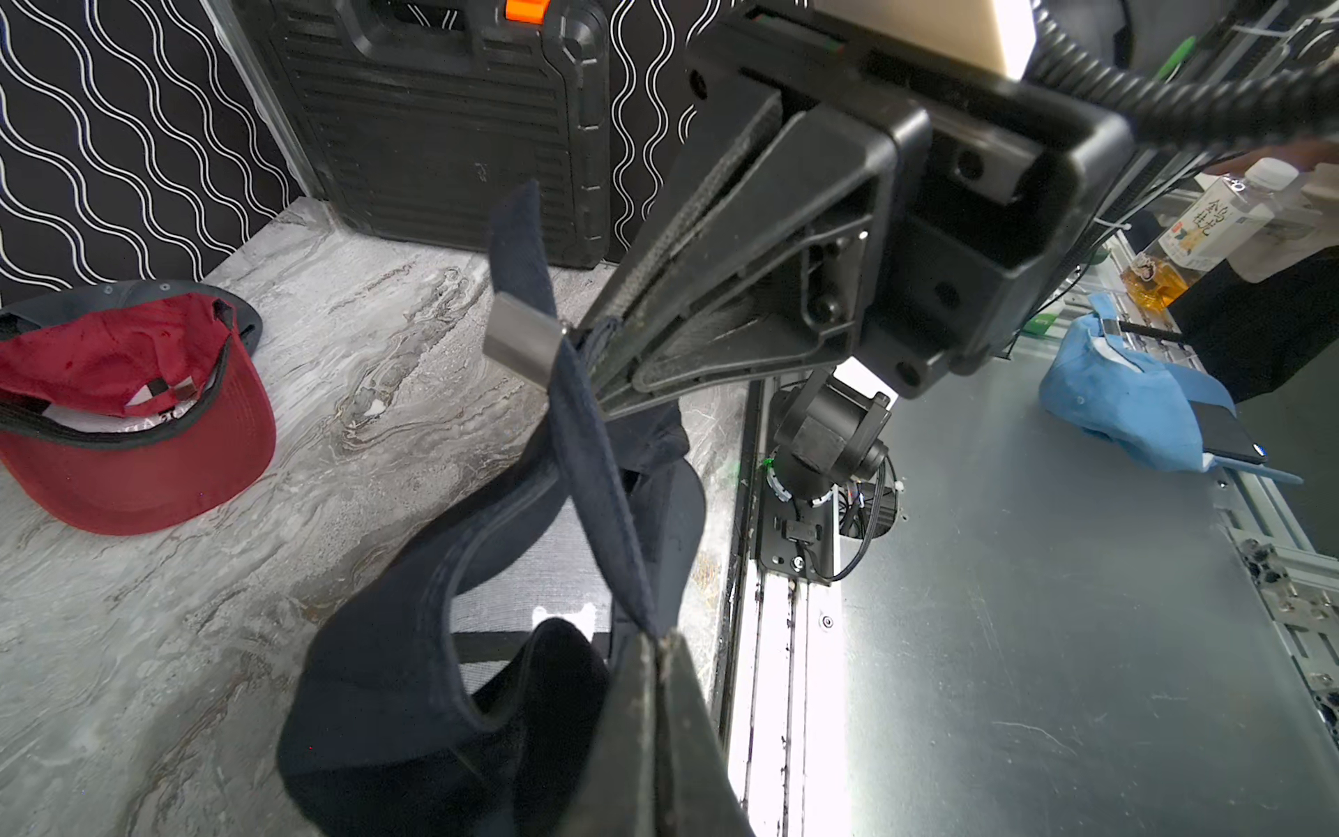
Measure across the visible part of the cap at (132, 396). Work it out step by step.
Real size ≈ 21.7 cm
Edges: (125, 307), (145, 532)
Size in pixels = √((145 - 125)² + (532 - 307)²) = 226 px
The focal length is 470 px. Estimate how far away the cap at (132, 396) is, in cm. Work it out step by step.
Distance from the camera = focal length × real size / size in pixels = 470 × 21.7 / 226 = 45.1 cm
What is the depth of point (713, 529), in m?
0.459
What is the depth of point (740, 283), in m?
0.116
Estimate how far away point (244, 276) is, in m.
0.600
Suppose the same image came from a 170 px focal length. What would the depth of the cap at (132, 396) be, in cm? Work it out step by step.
Distance from the camera = focal length × real size / size in pixels = 170 × 21.7 / 226 = 16.3 cm
